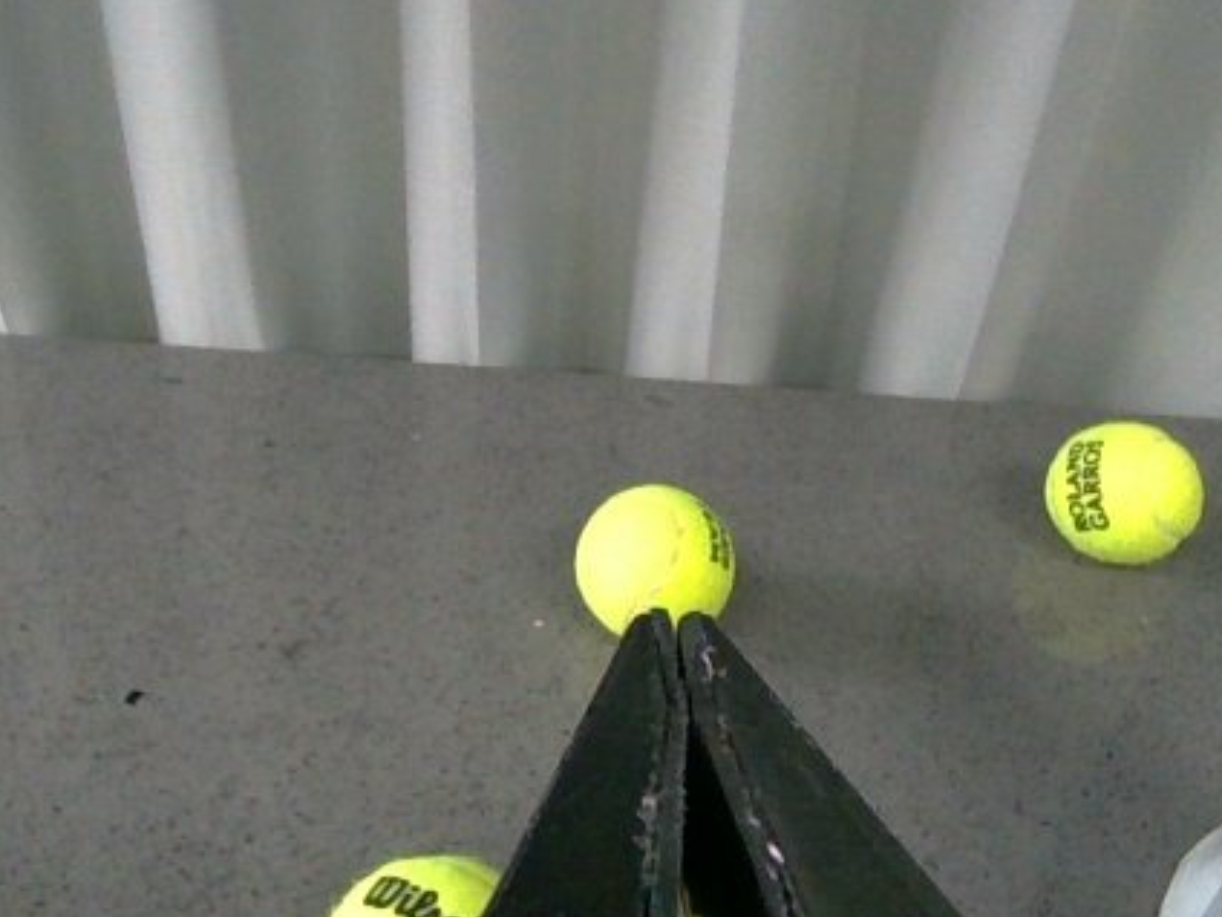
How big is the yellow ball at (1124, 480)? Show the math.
Physical size ≈ 6.8 cm
Endpoints: (1124, 422), (1124, 563)
Size in pixels = 563 - 422 = 141 px
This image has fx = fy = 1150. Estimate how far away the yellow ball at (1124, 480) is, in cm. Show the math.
Depth = focal length × physical size / size in pixels = 1150 × 6.8 / 141 = 55.5 cm
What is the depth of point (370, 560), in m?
0.54
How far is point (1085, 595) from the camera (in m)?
0.55
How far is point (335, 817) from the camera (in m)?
0.42
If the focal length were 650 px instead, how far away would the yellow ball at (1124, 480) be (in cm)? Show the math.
Depth = focal length × physical size / size in pixels = 650 × 6.8 / 141 = 31.3 cm
